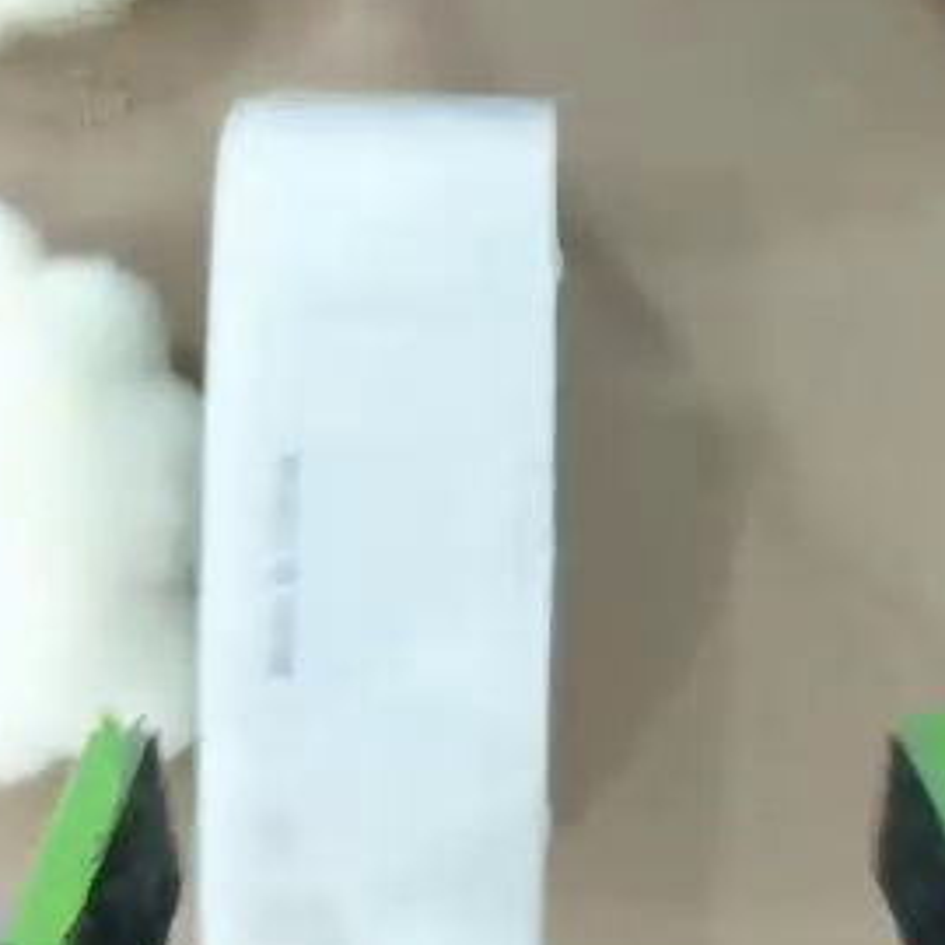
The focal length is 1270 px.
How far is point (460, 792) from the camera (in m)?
0.162
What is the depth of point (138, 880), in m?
0.120
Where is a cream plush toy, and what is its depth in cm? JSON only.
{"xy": [15, 488], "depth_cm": 19.8}
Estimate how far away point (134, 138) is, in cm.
24.6
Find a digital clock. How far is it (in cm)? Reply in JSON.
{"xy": [383, 554], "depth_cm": 16.6}
